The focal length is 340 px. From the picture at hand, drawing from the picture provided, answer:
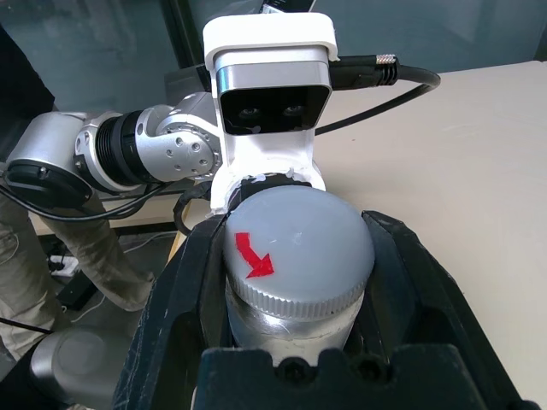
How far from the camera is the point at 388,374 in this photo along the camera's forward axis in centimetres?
6.0

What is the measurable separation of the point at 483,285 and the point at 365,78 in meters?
0.235

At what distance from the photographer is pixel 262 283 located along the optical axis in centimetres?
10.3

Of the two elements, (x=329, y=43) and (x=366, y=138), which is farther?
(x=366, y=138)

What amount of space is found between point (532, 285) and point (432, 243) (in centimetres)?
8.7

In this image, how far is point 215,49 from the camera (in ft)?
0.427

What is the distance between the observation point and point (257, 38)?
0.129m

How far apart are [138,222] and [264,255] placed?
1.302m

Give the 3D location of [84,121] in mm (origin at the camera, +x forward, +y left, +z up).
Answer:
(270, 148, 67)

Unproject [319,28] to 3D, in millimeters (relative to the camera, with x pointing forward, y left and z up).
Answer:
(138, -22, 73)

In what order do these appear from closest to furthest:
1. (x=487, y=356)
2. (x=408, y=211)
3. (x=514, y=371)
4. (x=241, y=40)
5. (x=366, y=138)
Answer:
(x=487, y=356) → (x=241, y=40) → (x=514, y=371) → (x=408, y=211) → (x=366, y=138)

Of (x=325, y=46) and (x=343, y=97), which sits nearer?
(x=325, y=46)

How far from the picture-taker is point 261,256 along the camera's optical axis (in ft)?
0.354

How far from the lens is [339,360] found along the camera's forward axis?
0.062 metres

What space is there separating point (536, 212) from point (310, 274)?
362 mm

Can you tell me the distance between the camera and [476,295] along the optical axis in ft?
0.936

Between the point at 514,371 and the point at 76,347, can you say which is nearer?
the point at 514,371

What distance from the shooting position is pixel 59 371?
0.385 m

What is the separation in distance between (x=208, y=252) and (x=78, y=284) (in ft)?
3.802

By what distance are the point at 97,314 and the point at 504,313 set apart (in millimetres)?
1064

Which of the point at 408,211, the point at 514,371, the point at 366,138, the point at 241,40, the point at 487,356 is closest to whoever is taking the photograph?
the point at 487,356

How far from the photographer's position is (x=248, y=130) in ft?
0.510

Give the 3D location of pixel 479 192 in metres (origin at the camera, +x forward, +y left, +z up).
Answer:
(0.383, -0.245, 0.014)
